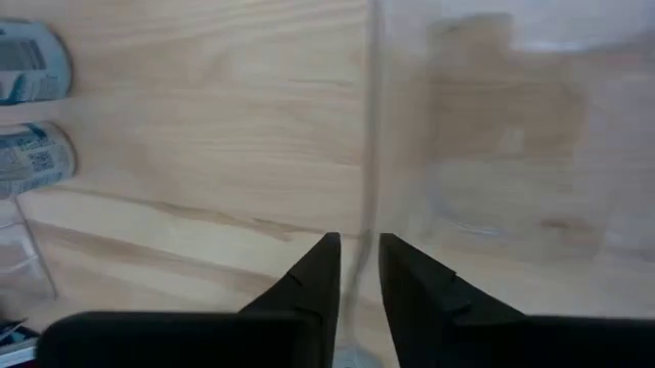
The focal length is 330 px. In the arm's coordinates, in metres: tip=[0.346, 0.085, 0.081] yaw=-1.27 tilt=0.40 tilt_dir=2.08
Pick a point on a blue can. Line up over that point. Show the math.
Blue can: pixel (35, 61)
Going straight down, the gripper lands at: (408, 160)
Gap right in the image ~ -0.248 m
Gap up in the image ~ 0.044 m
Image right, in the arm's axes = (cos(yaw), sin(yaw)) = (cos(-1.27), sin(-1.27)) = (0.296, -0.955)
Image up, in the arm's axes = (-sin(yaw), cos(yaw)) = (0.955, 0.296)
Move = gap right * image right + gap up * image up = -0.248 * (0.296, -0.955) + 0.044 * (0.955, 0.296) = (-0.031, 0.250) m
New position = tip + move = (0.346, 0.085) + (-0.031, 0.250) = (0.315, 0.335) m
Distance to move = sqrt((-0.031)**2 + 0.250**2) = 0.252 m
Lined up already (within 0.02 m)? 0.252 >= 0.02, so no
